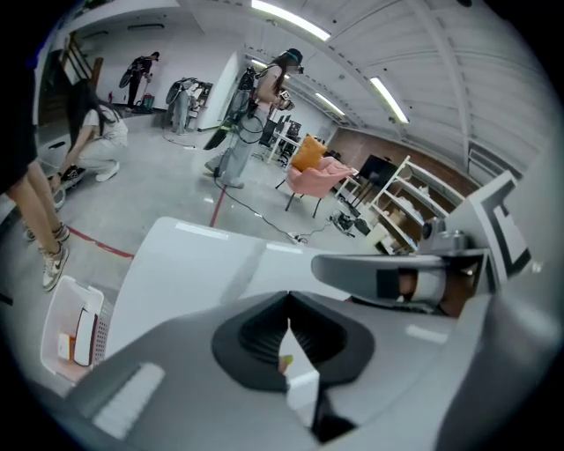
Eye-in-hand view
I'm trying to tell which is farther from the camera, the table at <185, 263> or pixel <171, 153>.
Pixel <171, 153>
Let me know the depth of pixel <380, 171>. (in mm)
About 2951 mm
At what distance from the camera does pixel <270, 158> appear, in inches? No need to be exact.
About 115 in
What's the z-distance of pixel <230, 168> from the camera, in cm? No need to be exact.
About 133 cm
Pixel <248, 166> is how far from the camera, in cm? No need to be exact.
About 230 cm
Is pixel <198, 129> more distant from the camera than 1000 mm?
Yes
